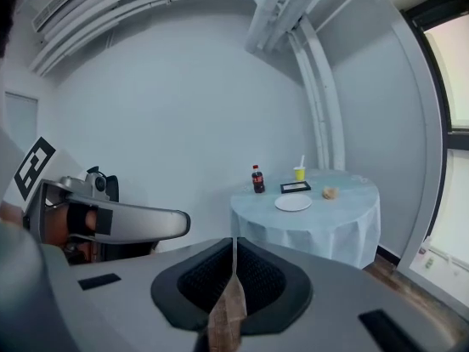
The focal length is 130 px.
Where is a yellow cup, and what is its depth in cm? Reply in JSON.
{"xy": [298, 170], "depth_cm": 76.4}
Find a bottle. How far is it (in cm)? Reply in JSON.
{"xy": [257, 175], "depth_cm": 70.8}
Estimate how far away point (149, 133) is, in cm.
102.5
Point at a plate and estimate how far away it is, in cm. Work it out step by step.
Position in the image: (289, 202)
Edge pixels: (274, 202), (311, 202)
Apparent span = 311 - 274 = 37 px
Real span ≈ 15.4 cm
Distance from the camera = focal length × real span / apparent span = 130 × 15.4 / 37 = 54.1 cm
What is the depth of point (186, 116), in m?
1.047
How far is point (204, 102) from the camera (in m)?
1.047
